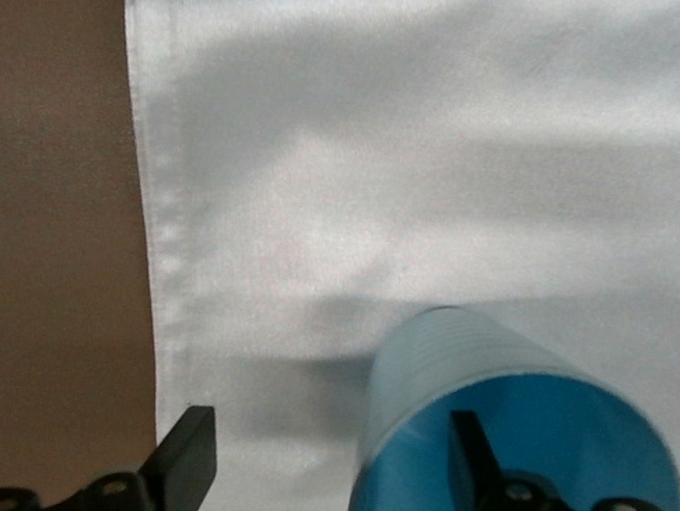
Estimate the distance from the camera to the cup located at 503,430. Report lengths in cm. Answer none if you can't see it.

19.1cm

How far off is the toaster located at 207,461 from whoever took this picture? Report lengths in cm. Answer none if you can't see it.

none

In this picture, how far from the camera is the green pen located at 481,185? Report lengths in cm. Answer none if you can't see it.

none

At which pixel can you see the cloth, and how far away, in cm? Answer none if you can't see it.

473,109, 17.9cm

